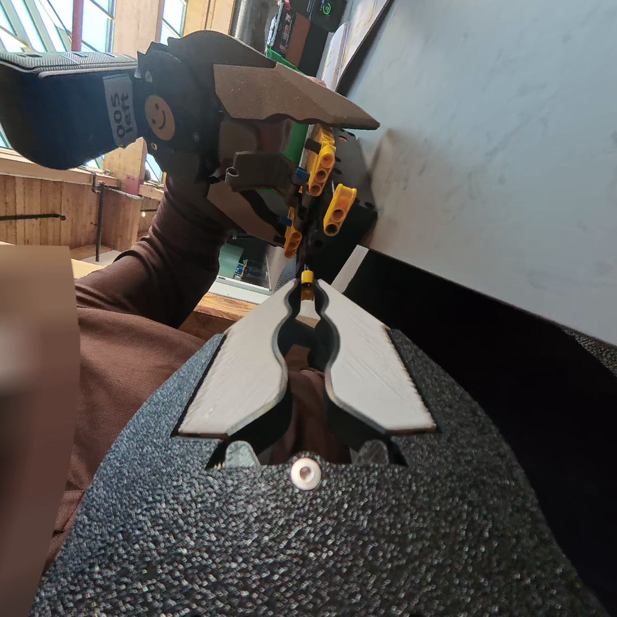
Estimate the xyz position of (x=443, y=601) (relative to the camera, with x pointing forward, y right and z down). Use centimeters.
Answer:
(3.8, 2.0, 4.2)

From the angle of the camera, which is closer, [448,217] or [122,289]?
[448,217]

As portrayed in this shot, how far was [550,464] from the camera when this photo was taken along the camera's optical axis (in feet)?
0.49

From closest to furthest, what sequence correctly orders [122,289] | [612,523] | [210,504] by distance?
[210,504] < [612,523] < [122,289]

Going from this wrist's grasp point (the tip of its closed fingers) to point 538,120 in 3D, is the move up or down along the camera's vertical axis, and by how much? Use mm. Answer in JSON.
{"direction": "up", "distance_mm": 31}

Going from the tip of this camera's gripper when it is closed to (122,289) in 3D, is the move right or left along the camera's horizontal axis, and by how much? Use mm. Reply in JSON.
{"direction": "left", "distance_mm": 263}

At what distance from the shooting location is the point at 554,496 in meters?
0.14

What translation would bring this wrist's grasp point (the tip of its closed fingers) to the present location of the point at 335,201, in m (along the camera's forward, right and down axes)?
(-0.034, 0.013, -0.035)

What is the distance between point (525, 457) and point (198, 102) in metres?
0.30

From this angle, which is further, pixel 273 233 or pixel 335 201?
pixel 273 233

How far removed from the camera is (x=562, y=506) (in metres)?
0.13

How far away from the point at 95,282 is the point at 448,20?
0.43m

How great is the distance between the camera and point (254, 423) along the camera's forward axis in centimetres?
6.5

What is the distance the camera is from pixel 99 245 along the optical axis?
14.114 ft

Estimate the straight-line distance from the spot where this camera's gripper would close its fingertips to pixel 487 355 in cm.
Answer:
15.6

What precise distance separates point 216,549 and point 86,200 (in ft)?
18.77

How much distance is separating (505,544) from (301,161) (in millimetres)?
434

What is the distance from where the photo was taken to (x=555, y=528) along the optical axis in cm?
12.9

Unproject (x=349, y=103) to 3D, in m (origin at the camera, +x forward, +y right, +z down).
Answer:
(0.143, 0.023, -0.113)

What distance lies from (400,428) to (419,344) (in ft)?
0.59

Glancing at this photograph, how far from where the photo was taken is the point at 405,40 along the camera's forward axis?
0.15 metres

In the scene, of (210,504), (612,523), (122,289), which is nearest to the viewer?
(210,504)

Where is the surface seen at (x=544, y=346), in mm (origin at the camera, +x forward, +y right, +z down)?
(211, 193, 31)

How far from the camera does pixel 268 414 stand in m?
0.07

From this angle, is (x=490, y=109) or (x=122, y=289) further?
(x=122, y=289)

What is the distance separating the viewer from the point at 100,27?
4063 millimetres

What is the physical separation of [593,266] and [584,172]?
0.78 inches
